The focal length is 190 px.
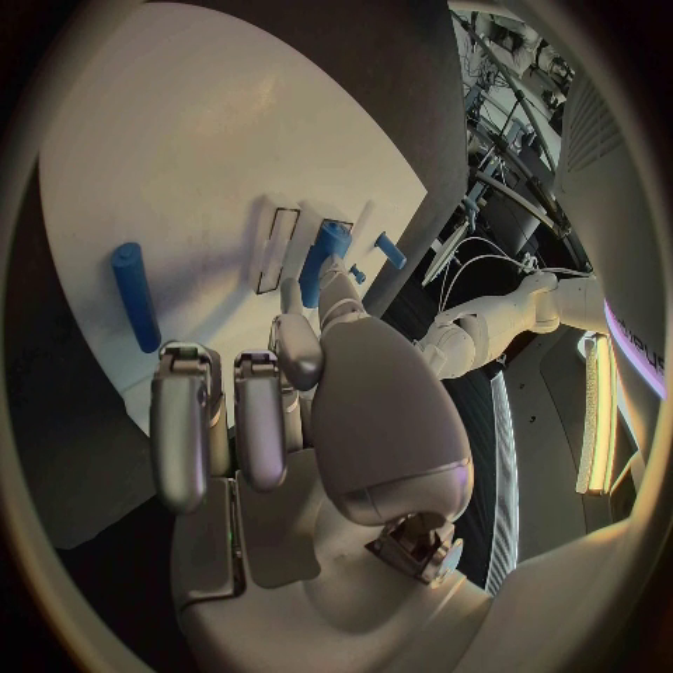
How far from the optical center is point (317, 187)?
116 mm

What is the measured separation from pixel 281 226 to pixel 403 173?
0.532ft

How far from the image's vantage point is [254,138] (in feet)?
0.220

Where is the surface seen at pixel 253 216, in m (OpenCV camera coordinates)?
(-0.046, -0.057, 0.097)

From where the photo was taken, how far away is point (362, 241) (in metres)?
0.213

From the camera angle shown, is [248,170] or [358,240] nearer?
[248,170]

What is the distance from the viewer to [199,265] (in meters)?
0.090

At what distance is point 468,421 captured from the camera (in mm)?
1479

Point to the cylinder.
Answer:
[136,295]

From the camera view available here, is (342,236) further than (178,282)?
Yes

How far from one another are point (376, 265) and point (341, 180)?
0.190 meters

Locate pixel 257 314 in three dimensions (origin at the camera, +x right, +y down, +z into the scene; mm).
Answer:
(-67, -15, 161)

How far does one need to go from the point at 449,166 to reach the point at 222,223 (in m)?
0.377

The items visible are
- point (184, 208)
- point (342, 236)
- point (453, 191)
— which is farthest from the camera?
point (453, 191)

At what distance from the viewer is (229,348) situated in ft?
0.522

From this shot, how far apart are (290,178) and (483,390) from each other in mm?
2930

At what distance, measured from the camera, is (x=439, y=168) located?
23.1cm

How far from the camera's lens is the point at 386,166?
148 millimetres
